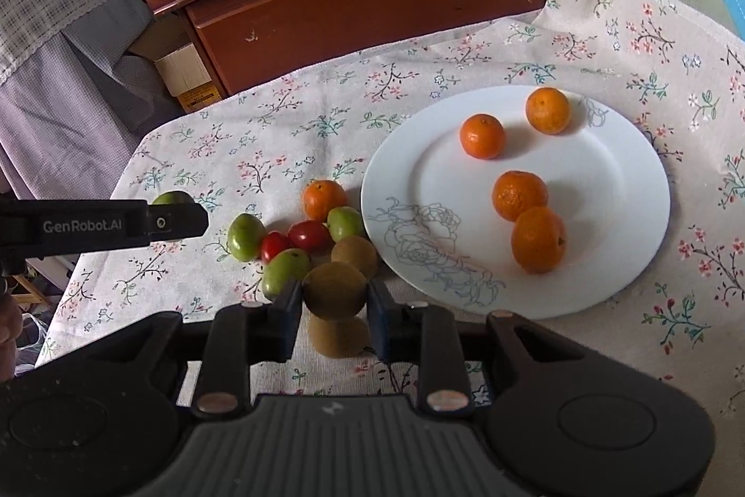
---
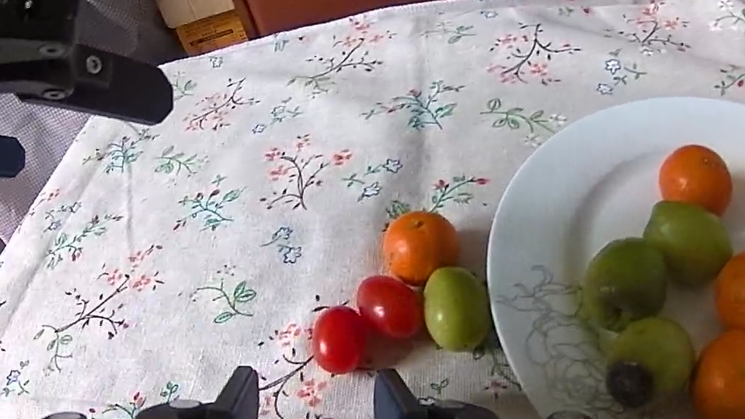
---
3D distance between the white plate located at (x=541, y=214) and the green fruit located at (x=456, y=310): 60 mm
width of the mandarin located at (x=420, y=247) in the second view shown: 31 mm
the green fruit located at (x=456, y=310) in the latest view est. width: 22 mm
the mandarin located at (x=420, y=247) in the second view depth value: 199 mm
